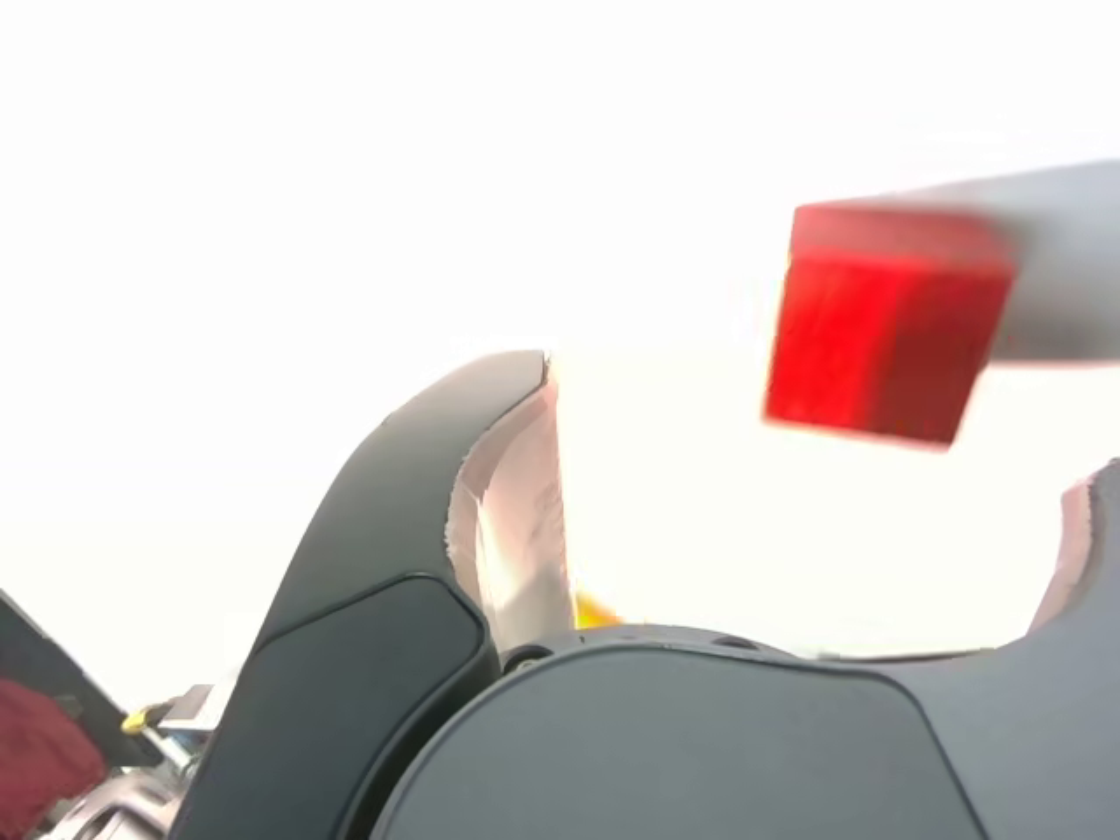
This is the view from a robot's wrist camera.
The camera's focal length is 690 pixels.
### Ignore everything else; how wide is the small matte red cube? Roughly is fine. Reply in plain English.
Maybe 4 centimeters.

